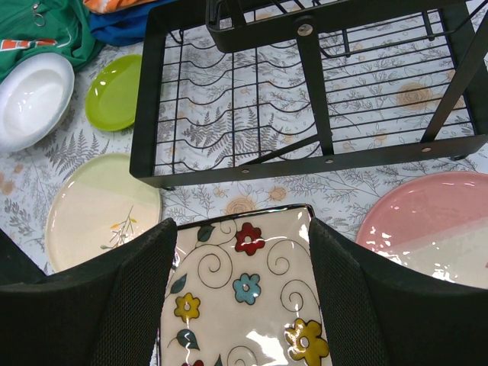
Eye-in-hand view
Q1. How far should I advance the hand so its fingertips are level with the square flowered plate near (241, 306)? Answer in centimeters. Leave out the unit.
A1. 3.6

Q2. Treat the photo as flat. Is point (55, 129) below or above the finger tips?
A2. above

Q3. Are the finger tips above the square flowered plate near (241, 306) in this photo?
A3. yes

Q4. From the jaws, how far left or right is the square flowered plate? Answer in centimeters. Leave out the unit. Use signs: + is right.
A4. -0.2

